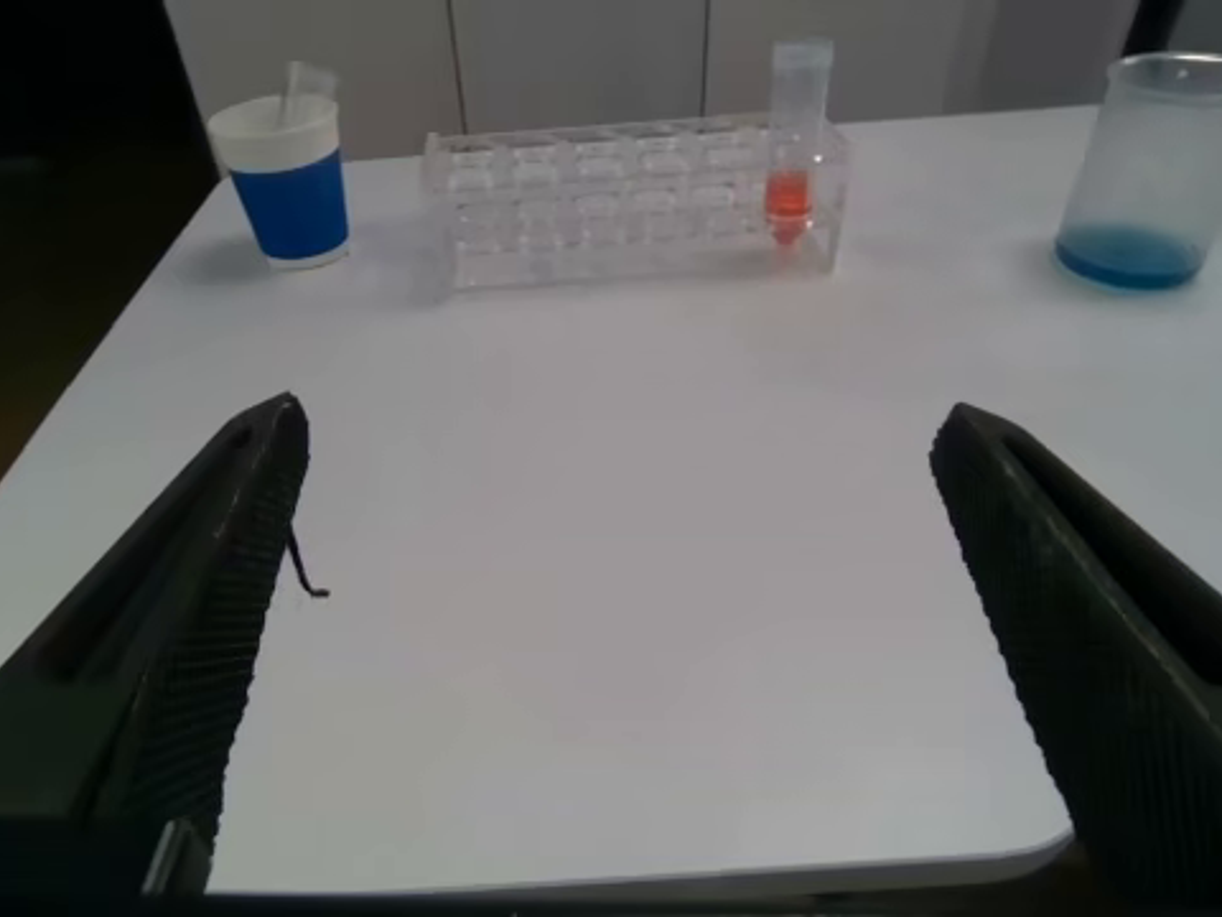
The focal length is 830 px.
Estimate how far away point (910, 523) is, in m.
0.330
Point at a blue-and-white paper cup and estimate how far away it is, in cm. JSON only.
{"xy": [283, 156], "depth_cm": 48.3}
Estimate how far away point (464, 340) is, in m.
0.456
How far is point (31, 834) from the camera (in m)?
0.061
